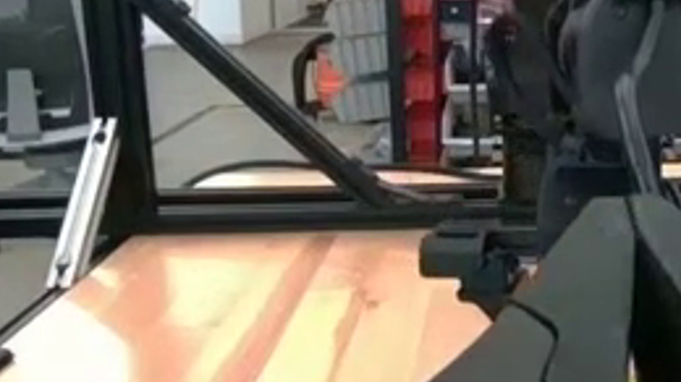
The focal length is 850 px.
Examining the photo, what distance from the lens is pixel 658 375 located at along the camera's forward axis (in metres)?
0.08

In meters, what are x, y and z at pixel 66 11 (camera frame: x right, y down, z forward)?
(-0.952, -0.653, 3.258)

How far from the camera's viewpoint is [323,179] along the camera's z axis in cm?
85.6

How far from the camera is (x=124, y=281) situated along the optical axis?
72.0 centimetres

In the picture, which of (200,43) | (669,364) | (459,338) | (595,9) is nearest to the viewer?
(669,364)

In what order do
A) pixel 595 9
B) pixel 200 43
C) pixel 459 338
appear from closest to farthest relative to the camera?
1. pixel 595 9
2. pixel 459 338
3. pixel 200 43

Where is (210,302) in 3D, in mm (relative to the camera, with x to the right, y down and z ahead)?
(-88, 78, 665)

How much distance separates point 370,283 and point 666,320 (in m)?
0.59

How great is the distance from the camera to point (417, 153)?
2656mm

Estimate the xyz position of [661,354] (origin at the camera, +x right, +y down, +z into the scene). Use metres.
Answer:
(0.031, 0.016, 0.080)

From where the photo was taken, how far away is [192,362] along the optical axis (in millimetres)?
580

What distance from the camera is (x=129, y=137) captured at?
79.6cm

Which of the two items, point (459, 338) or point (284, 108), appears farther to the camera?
point (284, 108)

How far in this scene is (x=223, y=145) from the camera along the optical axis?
3.69 meters

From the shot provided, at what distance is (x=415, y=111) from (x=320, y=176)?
1.80m

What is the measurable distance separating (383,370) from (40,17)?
3.02 meters

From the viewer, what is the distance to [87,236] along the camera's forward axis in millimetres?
750

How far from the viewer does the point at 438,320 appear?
1.949ft

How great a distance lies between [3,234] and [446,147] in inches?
71.93

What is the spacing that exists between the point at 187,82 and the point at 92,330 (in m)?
3.85

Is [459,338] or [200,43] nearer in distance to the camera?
[459,338]

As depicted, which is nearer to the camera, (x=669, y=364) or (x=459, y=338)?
(x=669, y=364)

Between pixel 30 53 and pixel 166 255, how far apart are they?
8.866 ft
